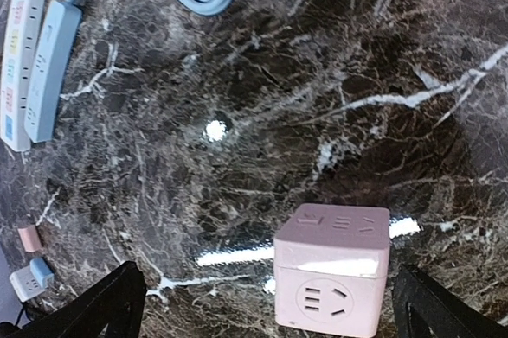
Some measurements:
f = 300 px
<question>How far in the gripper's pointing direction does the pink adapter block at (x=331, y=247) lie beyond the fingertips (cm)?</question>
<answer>About 3.4 cm, forward only.</answer>
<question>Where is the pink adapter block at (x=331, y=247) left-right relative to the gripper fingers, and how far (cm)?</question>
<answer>Maybe 2.9 cm right.</answer>
